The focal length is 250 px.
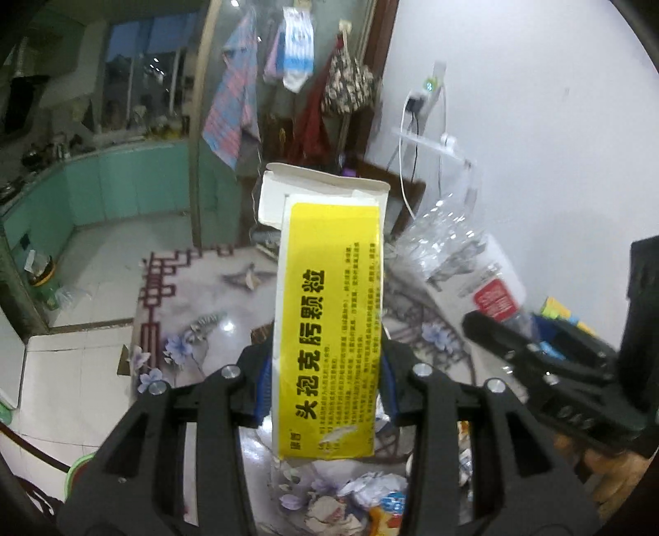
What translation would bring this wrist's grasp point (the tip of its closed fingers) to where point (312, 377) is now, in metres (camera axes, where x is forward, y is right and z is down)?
(-0.044, -0.005, 0.009)

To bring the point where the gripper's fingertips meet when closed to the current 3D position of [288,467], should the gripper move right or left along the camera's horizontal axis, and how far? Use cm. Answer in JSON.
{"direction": "left", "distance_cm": 5.4}

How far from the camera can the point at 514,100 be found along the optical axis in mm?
473

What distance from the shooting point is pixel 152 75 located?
166.3 centimetres

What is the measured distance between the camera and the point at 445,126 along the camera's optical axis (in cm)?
72.2

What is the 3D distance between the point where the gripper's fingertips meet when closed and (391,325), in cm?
43.7

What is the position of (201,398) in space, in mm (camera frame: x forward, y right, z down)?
(62, -39, 43)

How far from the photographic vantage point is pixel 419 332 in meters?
0.524

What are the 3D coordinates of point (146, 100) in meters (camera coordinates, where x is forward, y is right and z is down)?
(1.794, -1.953, -1.698)

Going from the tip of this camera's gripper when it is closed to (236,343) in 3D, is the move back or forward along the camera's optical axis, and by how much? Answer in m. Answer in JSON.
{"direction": "forward", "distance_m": 0.290}

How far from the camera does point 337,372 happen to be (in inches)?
3.43

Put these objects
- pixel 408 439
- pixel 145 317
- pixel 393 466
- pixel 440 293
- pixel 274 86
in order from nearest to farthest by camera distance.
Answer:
pixel 440 293, pixel 393 466, pixel 408 439, pixel 145 317, pixel 274 86

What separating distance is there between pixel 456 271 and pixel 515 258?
2.105 feet

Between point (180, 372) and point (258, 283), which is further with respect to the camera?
point (258, 283)

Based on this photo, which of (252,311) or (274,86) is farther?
(274,86)

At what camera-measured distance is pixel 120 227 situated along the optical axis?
1850 millimetres

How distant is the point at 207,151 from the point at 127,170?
1.614 meters

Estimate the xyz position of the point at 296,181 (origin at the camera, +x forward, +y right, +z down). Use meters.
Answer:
(0.134, -0.018, -0.043)

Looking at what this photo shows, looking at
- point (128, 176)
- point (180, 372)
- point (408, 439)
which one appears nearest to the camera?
point (408, 439)

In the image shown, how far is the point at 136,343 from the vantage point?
35.1 centimetres

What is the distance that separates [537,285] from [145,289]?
100.0cm

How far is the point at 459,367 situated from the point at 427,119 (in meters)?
0.813

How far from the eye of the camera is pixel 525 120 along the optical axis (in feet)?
1.520

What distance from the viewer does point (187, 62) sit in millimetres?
1710

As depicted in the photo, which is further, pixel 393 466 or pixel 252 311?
pixel 252 311
